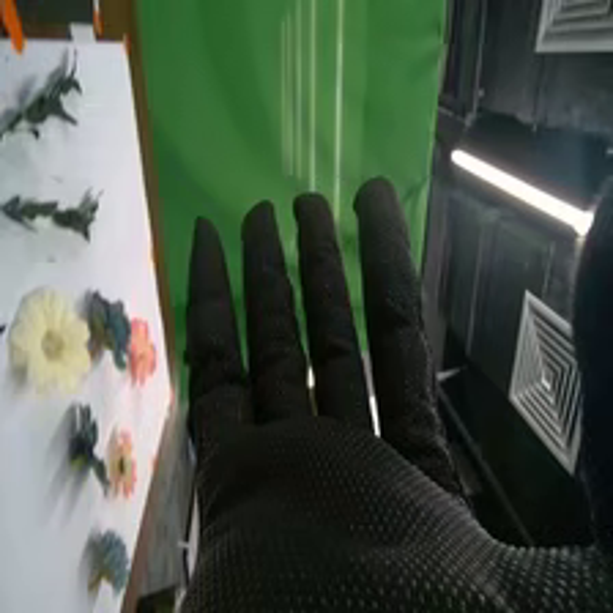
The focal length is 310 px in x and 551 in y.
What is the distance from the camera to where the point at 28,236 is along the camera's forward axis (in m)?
0.22

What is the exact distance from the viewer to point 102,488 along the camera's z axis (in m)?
0.30

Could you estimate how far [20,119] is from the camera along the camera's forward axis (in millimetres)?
213

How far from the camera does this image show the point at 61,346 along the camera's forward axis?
22.9 centimetres

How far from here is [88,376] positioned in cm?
28.7

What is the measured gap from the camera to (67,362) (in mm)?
232

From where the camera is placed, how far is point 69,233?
26.6 cm

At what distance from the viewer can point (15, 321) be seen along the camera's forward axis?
0.661 ft

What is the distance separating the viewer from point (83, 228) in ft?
0.92
